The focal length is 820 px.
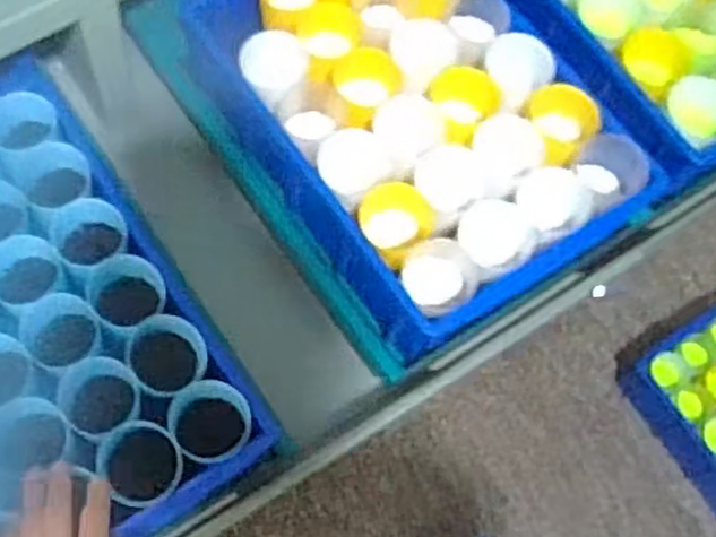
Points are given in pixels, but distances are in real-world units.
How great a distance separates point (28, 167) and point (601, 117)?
0.527 meters

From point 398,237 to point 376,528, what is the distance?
68.2cm

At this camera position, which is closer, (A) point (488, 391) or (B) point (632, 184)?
(B) point (632, 184)

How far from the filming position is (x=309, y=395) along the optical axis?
92.9cm

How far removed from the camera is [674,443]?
1.390 metres

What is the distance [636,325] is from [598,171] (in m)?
0.746

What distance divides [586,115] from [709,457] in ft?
2.574

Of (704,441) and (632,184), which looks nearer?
(632,184)

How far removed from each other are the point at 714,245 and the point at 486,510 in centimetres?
65.8

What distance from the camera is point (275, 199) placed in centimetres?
81.6

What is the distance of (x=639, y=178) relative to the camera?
78.4 cm

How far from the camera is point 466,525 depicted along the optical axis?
1.286 meters

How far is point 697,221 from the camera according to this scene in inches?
62.03

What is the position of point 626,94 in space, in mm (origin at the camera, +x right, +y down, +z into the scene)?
(242, -157, 816)

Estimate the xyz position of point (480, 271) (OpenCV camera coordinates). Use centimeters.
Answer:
(10.1, 0.6, 72.4)

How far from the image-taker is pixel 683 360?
1.394 meters

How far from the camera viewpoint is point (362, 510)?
4.193ft

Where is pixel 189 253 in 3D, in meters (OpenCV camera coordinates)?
(-0.201, -0.016, 0.949)

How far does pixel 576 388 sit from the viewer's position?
1.415 metres

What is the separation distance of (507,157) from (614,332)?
779 mm
